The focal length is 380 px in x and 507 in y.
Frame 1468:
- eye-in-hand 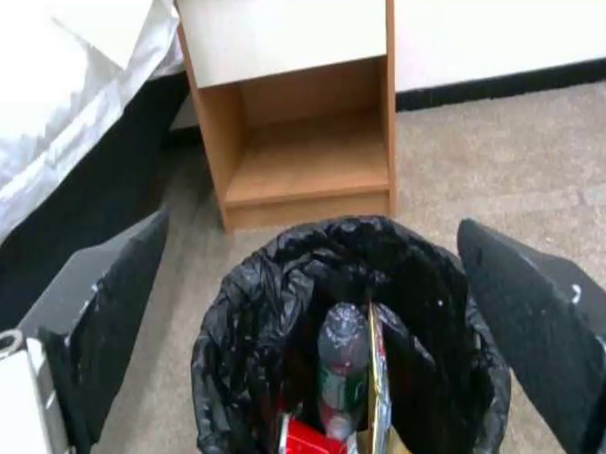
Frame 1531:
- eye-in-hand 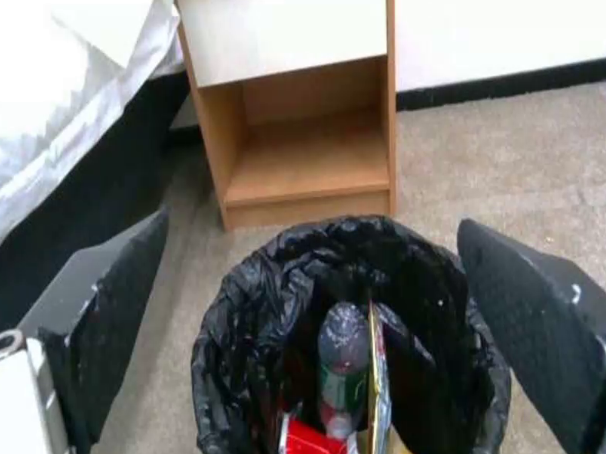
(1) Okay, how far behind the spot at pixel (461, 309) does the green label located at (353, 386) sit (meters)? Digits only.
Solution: 0.059
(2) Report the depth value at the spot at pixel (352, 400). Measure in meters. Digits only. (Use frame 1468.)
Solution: 0.419
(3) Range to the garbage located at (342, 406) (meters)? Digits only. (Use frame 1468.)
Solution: 0.421
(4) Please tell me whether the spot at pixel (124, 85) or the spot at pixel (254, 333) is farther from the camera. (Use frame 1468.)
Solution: spot at pixel (124, 85)
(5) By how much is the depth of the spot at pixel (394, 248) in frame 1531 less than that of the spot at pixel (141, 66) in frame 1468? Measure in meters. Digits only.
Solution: 0.149
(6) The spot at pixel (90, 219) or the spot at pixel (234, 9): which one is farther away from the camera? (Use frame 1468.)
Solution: spot at pixel (234, 9)
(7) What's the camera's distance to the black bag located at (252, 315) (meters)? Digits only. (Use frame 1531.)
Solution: 0.395
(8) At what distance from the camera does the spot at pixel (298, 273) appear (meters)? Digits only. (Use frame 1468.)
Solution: 0.417
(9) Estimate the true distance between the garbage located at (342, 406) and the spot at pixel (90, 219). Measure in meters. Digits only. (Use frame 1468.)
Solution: 0.433
